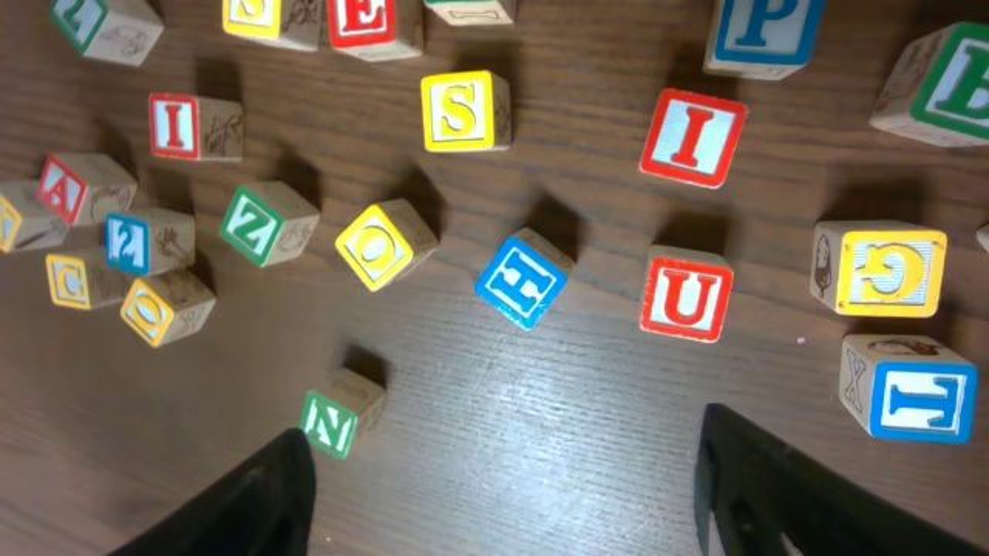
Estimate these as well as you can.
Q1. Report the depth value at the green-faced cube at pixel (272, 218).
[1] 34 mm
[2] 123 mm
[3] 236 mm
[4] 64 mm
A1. 3

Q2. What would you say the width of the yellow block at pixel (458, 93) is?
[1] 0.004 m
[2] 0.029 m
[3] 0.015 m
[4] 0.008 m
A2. 2

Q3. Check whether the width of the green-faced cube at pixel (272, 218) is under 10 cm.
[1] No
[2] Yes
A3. 2

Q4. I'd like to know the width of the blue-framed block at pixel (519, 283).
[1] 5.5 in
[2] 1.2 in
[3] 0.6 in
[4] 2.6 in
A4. 2

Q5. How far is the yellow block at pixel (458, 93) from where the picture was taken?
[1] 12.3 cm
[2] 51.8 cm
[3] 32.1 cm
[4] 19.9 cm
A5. 4

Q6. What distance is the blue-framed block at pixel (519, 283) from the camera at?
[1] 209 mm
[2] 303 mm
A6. 1

